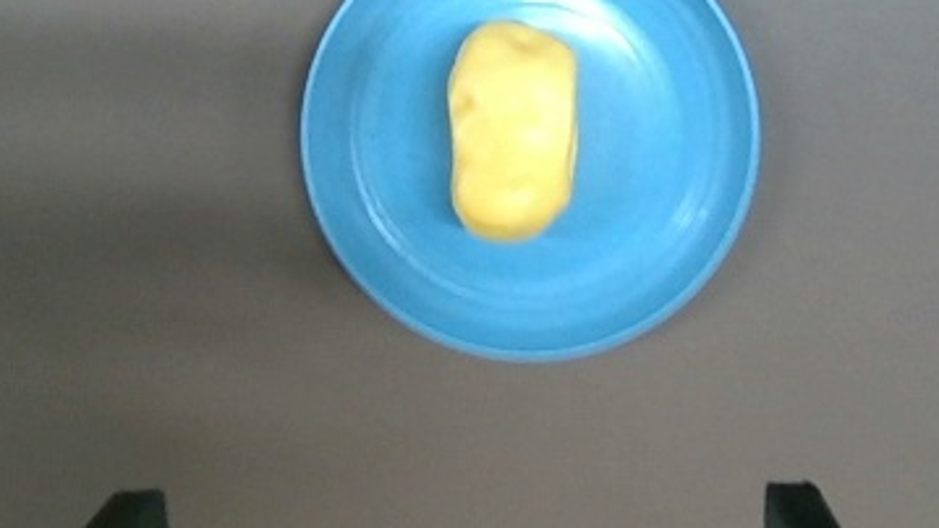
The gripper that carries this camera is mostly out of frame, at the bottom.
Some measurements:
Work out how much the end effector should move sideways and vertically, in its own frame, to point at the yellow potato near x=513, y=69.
The gripper should go 5 millimeters right and 59 millimeters up.
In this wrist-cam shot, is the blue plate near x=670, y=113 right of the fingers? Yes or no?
Yes
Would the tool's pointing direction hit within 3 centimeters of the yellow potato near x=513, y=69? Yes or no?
No
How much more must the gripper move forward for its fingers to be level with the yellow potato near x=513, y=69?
That'd be 249 millimeters.
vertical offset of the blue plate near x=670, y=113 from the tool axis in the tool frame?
The TCP, moving up or down in the gripper frame to center on the blue plate near x=670, y=113, needs to go 37 millimeters up.
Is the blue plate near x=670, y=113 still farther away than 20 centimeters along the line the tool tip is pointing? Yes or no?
Yes
